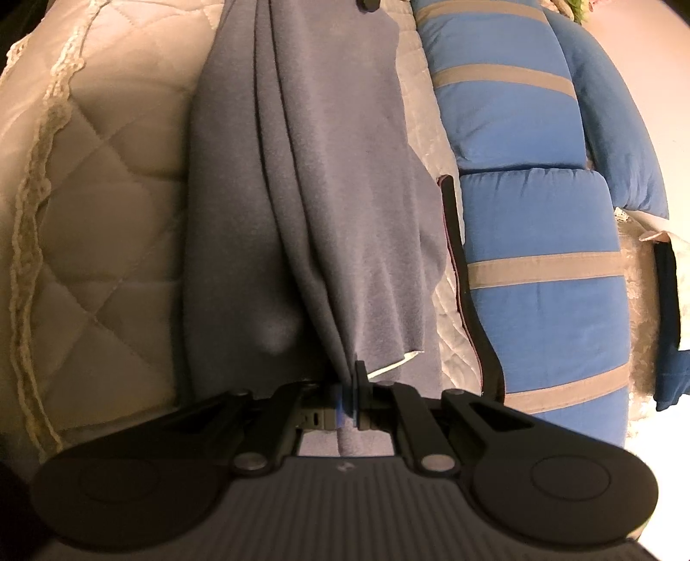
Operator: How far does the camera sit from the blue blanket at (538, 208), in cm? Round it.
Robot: It's roughly 47 centimeters from the lens.
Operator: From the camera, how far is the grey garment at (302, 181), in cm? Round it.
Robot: Approximately 11 centimeters.
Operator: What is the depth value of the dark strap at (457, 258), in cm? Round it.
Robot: Estimated at 45 centimeters.
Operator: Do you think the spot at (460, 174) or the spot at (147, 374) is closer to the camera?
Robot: The spot at (147, 374) is closest.
